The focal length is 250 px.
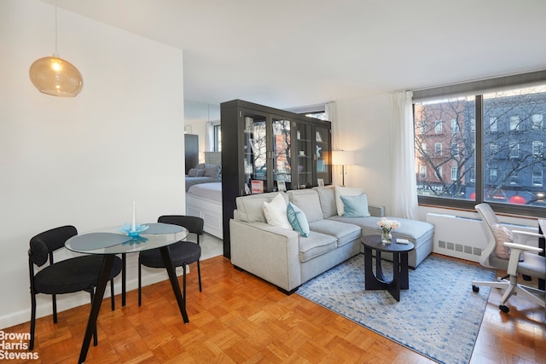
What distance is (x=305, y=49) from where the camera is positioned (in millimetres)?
2797

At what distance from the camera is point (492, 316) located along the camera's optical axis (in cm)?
223

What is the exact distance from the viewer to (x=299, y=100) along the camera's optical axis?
16.8 feet

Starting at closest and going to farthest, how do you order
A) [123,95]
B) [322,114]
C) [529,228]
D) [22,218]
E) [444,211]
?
[22,218] < [123,95] < [529,228] < [444,211] < [322,114]

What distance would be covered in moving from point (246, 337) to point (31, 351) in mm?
1511

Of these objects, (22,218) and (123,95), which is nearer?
(22,218)

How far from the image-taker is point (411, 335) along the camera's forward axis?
1990 mm

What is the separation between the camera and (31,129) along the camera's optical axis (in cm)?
208

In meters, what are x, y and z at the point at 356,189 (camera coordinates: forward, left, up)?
(4.38, -1.43, -0.13)

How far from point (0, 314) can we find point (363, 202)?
426cm

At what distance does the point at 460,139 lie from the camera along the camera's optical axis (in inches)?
154

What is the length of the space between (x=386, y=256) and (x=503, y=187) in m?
1.96

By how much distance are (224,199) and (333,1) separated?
8.72 ft

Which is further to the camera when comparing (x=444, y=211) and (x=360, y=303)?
(x=444, y=211)

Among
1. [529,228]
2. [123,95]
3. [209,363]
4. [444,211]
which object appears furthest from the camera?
[444,211]

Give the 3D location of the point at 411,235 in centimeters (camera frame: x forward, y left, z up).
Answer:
(318, -173, -67)

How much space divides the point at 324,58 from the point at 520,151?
9.78 feet

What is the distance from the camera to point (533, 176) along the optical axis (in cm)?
340

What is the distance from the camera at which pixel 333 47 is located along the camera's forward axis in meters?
2.73

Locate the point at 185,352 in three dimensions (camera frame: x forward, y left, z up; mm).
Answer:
(1810, 622, -1214)

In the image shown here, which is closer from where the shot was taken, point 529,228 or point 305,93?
point 529,228

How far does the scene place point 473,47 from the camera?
267 centimetres

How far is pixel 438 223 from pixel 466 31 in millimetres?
2541
